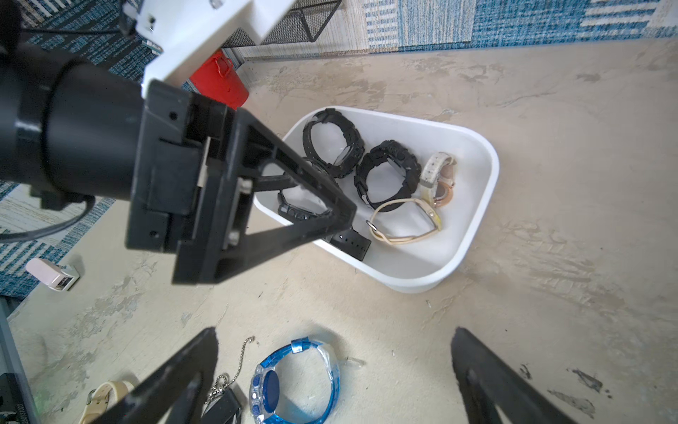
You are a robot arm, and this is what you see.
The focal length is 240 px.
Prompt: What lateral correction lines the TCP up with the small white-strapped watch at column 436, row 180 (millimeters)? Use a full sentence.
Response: I need to move sideways to line up with the small white-strapped watch at column 436, row 180, and the move is 100 mm right.

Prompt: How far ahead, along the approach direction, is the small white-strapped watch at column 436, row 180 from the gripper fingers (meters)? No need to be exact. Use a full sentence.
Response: Depth-wise, along the approach, the small white-strapped watch at column 436, row 180 lies in front of the fingers by 0.16 m.

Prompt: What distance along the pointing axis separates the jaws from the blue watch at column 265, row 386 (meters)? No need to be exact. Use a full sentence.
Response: In the gripper's forward direction, the gap from the tips to the blue watch at column 265, row 386 measures 0.06 m.

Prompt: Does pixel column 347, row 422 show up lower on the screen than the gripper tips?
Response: Yes.

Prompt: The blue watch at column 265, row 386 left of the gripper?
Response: Yes.

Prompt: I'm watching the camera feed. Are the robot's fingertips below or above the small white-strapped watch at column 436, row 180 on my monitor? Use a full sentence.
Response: The robot's fingertips appear below the small white-strapped watch at column 436, row 180 in the image.

